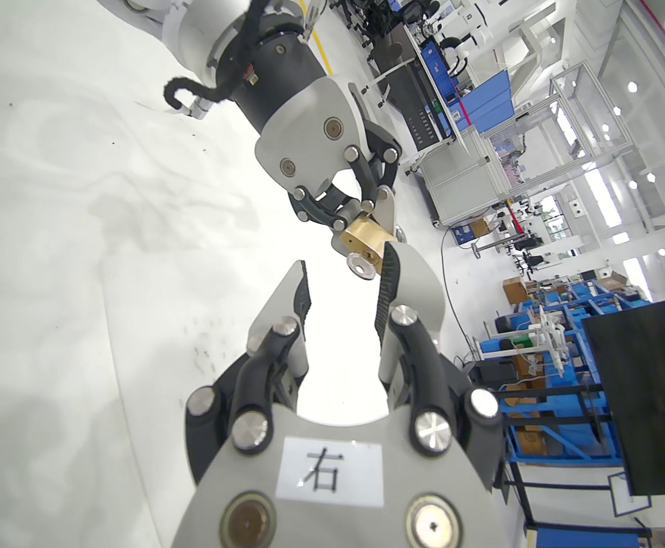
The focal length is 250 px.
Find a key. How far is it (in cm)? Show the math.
Position in the image: (361, 264)
Endpoints: (348, 256), (374, 277)
Size in the image = √((374 - 348)² + (277 - 256)²) = 33 px
Actual size ≈ 2.3 cm
Distance = focal length · actual size / size in the image = 250 · 2.3 / 33 = 17.4 cm
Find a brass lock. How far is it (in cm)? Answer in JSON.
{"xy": [365, 238], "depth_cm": 16.2}
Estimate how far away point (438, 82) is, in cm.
247.5
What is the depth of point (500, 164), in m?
2.662
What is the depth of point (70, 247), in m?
0.206
